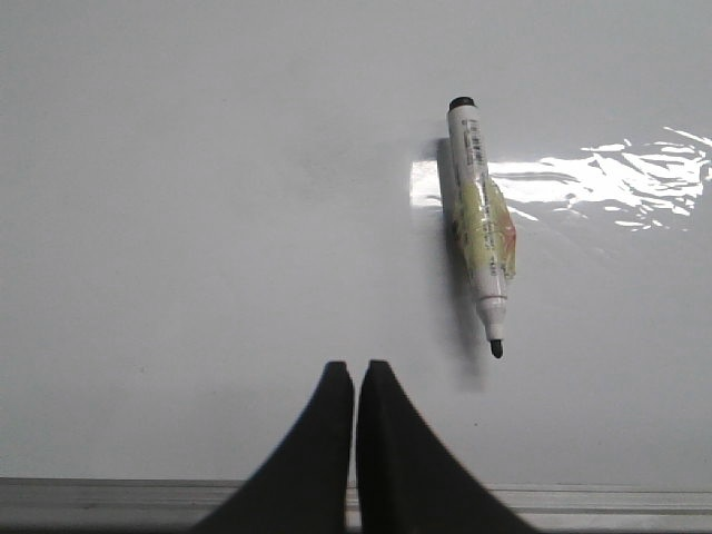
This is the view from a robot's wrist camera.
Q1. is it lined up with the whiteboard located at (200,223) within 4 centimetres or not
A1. nope

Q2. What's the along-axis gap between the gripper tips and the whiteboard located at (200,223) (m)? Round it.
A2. roughly 0.17 metres

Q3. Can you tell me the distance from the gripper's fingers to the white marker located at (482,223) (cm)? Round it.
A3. roughly 15 centimetres

